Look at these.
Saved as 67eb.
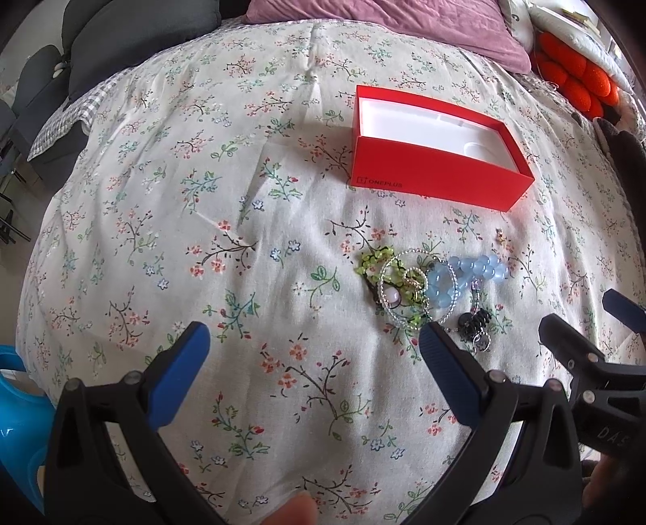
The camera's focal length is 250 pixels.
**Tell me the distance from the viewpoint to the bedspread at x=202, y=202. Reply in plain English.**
I'd estimate 205 mm.

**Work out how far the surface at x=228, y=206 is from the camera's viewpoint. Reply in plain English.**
202 mm or so.

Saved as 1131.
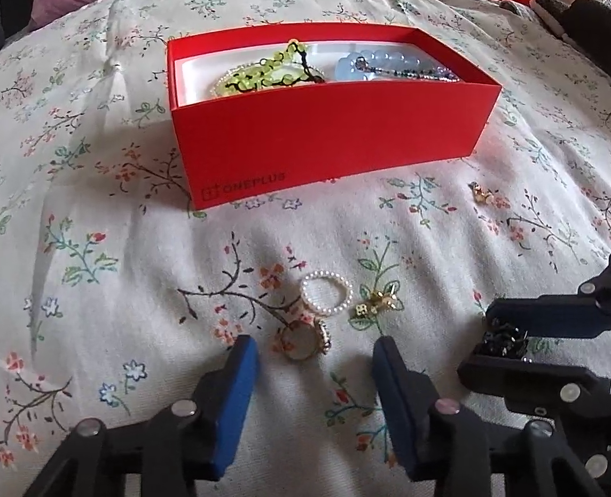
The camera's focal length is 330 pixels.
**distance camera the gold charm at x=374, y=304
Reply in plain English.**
Estimated at 130 mm.

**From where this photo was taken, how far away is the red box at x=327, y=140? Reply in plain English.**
Its depth is about 147 mm.

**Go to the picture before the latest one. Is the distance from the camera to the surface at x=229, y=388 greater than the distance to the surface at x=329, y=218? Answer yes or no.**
no

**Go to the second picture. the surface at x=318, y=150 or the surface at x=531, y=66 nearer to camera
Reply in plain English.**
Closer: the surface at x=318, y=150

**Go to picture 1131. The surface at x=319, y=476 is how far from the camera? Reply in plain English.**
It's roughly 89 mm from the lens.

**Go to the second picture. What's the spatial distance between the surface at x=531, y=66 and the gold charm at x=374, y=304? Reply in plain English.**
The distance is about 445 mm.

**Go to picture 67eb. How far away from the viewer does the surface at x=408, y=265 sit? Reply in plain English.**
Approximately 183 mm.

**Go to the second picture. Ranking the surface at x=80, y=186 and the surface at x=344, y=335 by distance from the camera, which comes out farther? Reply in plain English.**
It would be the surface at x=80, y=186.

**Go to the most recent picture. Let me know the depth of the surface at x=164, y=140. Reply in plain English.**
It's about 181 mm away.

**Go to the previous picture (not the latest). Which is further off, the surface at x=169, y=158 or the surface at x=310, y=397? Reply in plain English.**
It would be the surface at x=169, y=158.

